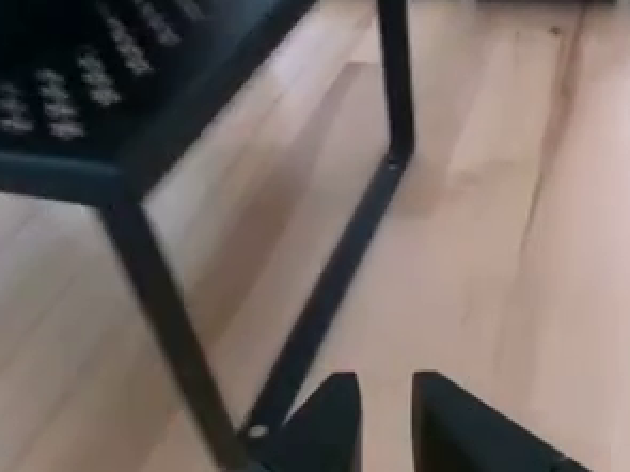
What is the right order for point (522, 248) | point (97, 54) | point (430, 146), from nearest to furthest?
point (97, 54)
point (522, 248)
point (430, 146)

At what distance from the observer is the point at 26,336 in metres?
0.313

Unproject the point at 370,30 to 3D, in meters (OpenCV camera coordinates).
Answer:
(0.040, -0.146, 0.506)

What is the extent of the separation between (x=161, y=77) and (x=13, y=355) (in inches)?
7.15

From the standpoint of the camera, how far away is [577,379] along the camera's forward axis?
255mm

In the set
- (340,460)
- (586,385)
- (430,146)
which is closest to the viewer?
(340,460)

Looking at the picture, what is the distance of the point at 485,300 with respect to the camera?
0.291 metres

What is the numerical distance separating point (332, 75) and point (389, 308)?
217 mm

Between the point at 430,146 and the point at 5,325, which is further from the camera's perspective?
the point at 430,146

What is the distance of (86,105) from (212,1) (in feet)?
0.199

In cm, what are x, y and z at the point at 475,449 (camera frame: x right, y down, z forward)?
(1.8, 2.4, 7.4)

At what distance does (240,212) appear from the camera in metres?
0.363

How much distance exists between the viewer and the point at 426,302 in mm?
296

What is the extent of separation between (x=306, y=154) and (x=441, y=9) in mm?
197

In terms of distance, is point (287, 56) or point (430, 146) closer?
point (430, 146)

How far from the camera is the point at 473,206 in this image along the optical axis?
340 mm

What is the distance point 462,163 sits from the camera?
36.8 cm

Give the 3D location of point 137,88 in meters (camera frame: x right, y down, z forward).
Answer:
(-0.044, -0.037, 0.178)

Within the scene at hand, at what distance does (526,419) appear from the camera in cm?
24.4

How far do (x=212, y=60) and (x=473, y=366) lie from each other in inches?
6.06

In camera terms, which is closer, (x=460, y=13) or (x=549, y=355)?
(x=549, y=355)

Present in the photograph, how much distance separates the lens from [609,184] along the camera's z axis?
339 millimetres

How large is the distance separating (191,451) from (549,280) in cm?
16.5
